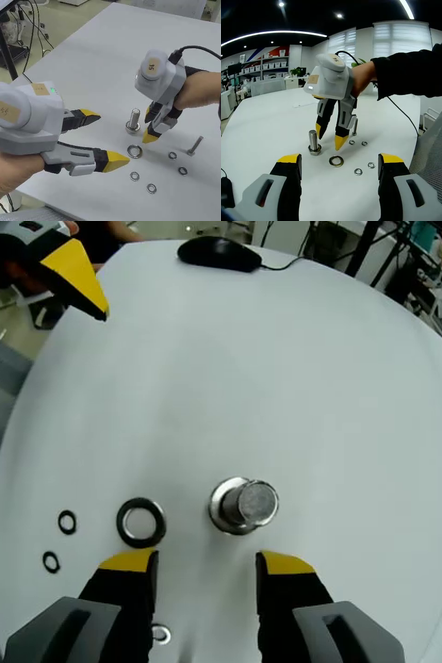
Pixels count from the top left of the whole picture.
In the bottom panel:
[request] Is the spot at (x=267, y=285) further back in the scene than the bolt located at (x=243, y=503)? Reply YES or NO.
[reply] YES
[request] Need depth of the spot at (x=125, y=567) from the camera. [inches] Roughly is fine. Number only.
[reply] 3
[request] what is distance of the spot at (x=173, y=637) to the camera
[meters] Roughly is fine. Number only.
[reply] 0.11
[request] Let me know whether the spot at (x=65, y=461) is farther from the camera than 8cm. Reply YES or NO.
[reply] YES
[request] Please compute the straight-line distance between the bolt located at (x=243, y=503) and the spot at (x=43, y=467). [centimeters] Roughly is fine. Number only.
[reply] 16
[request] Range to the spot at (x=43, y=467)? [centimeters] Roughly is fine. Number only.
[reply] 14
